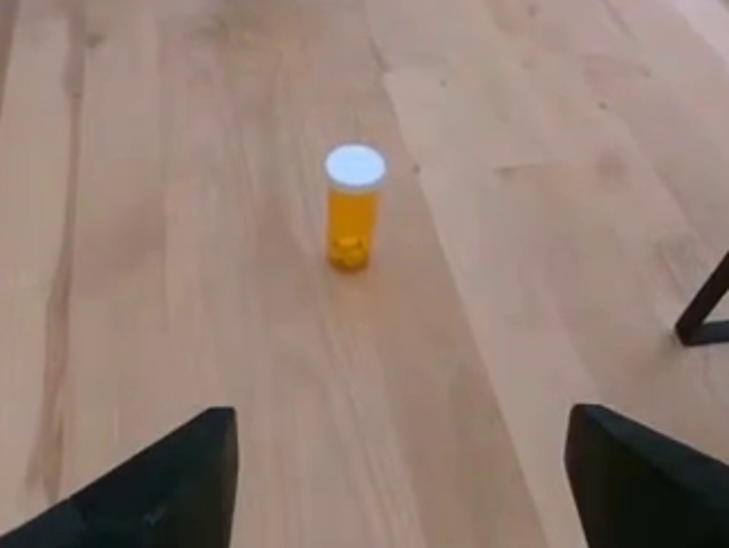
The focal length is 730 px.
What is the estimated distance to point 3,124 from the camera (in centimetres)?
41.7

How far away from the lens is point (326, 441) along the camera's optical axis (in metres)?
0.303

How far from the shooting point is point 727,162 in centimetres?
44.0

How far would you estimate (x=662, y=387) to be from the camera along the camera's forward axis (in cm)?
33.4

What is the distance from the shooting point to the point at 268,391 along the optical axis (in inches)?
12.44

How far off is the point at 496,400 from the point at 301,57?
27.2 centimetres

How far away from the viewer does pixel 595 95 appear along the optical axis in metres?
0.474

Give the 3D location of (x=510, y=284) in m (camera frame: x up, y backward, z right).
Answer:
(-0.005, -0.367, 0.072)

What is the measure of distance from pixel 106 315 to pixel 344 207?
122mm

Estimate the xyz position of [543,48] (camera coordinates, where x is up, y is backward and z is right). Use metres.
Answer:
(0.153, -0.507, 0.121)

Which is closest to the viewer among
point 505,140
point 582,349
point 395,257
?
point 582,349

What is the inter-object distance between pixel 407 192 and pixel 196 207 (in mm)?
115

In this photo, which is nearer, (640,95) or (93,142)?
(93,142)

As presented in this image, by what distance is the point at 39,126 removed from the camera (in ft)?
1.370

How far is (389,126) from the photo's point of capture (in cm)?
44.0

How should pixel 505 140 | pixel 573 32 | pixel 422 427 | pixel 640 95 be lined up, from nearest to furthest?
pixel 422 427
pixel 505 140
pixel 640 95
pixel 573 32

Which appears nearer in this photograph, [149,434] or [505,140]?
[149,434]

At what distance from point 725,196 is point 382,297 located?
213mm

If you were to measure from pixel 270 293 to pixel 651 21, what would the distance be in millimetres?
365

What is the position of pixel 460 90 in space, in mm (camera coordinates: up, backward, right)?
(115, -468, 60)

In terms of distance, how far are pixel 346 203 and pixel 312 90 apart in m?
0.155

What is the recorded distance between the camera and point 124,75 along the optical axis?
17.91 inches

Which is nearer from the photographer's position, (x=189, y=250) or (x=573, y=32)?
(x=189, y=250)
